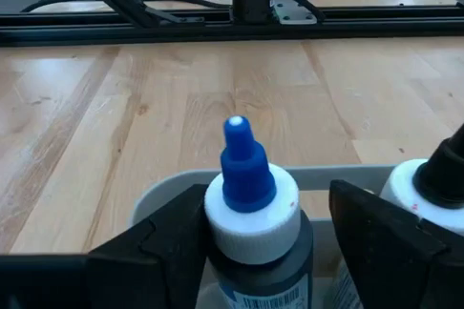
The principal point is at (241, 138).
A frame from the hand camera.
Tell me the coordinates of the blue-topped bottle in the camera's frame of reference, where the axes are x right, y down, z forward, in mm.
5, 31, 83

